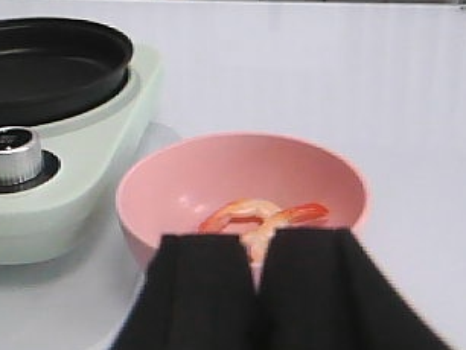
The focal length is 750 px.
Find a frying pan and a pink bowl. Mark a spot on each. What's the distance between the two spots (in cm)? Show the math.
Frying pan: at (32, 70), depth ≈ 55.7 cm
Pink bowl: at (191, 177), depth ≈ 44.1 cm
Difference in the image plane ≈ 14.1 cm
Depth difference = 55.7 − 44.1 = 11.6 cm
Total distance = √(difference in the image plane² + depth difference²) = √(14.1² + 11.6²) = 18.3 cm
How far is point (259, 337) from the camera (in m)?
0.091
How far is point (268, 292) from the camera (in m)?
0.098
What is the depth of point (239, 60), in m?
0.736
